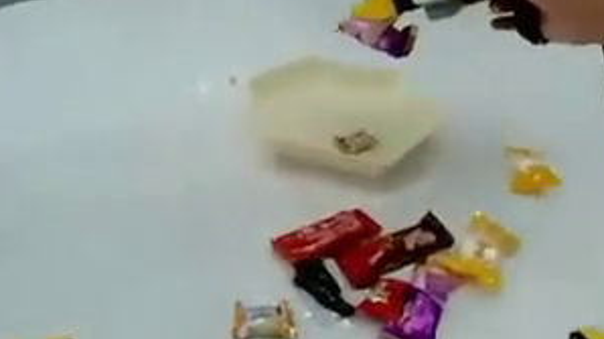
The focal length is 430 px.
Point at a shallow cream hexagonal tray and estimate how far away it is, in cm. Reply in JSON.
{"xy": [309, 100], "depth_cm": 50.4}
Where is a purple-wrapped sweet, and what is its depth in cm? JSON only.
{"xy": [412, 333], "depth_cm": 25.5}
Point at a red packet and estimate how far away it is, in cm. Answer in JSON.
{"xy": [327, 236], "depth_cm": 32.1}
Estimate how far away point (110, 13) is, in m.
0.750
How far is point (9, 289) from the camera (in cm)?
25.2
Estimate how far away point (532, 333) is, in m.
0.266
